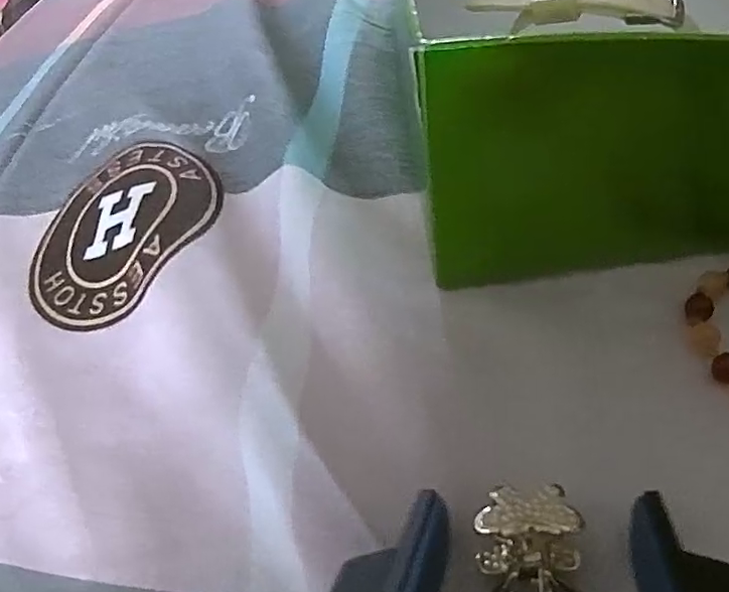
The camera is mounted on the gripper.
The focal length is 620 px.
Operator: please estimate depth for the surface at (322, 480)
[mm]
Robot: 137 millimeters
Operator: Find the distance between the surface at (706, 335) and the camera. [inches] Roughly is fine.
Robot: 6 inches
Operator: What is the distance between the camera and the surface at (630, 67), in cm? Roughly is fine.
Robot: 11 centimeters
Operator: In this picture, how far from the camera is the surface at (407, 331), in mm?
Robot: 158 millimeters
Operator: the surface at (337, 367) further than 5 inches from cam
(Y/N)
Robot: Y
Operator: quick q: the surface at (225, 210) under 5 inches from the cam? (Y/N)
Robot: N
